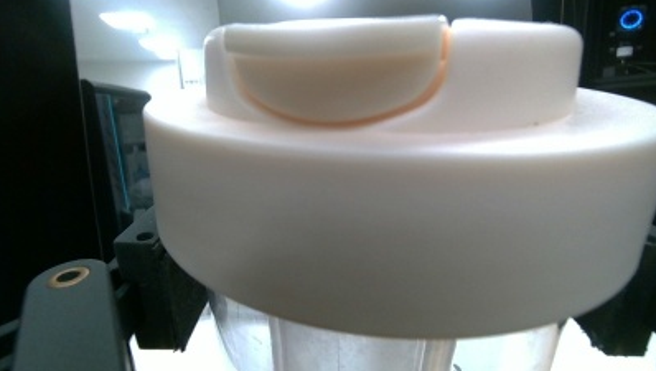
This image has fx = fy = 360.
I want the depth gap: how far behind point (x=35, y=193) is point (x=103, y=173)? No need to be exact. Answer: Looks like 184 millimeters.
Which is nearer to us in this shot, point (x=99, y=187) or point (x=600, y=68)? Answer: It looks like point (x=99, y=187) is nearer.
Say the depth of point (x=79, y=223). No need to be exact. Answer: The depth is 1021 millimeters.
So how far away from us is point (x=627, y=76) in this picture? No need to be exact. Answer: It's 1224 millimeters away.
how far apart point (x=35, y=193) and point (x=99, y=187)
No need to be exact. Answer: 177 millimeters
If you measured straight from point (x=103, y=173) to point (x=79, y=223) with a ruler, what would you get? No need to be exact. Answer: It's about 165 millimeters.
